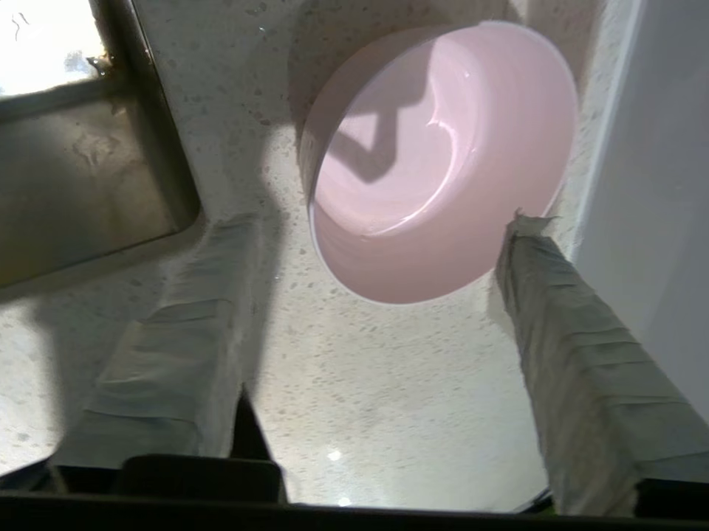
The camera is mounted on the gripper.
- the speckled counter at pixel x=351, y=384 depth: 32 cm
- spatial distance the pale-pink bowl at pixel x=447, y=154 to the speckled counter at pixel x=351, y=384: 16 cm
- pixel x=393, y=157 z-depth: 23 cm
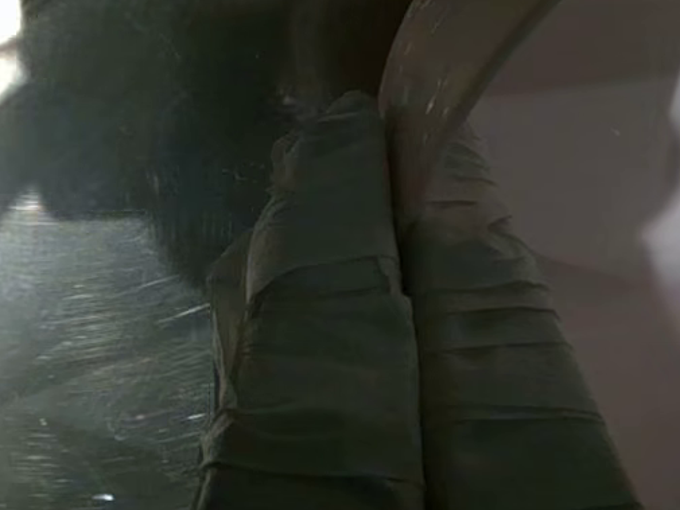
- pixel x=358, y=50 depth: 17 cm
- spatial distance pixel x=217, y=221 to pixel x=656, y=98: 10 cm
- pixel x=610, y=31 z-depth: 17 cm
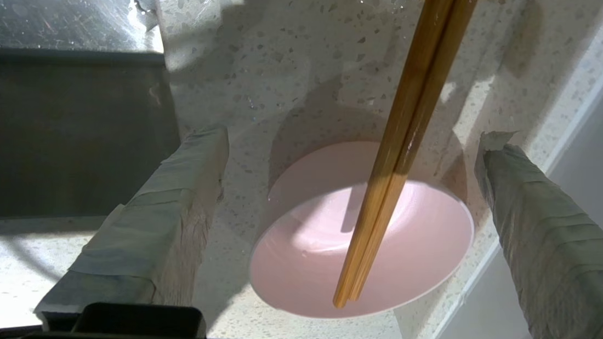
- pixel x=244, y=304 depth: 29 cm
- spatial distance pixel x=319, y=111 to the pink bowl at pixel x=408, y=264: 11 cm
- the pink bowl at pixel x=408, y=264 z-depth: 22 cm
